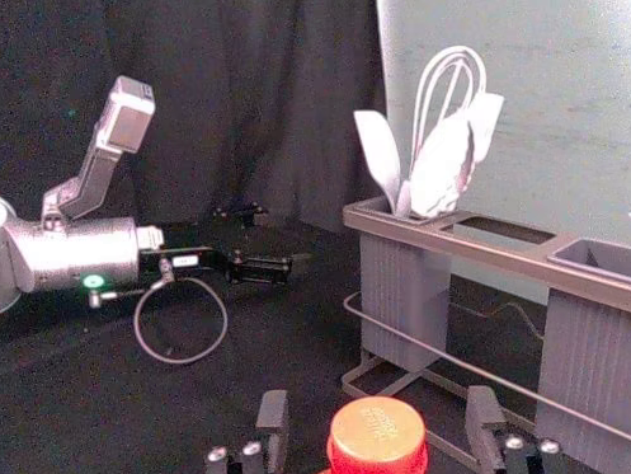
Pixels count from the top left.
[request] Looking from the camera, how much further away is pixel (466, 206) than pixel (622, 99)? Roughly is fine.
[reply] ~26 centimeters.
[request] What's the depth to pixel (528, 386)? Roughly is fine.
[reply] ~43 centimeters.
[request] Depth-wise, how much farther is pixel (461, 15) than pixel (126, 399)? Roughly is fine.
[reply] ~42 centimeters.
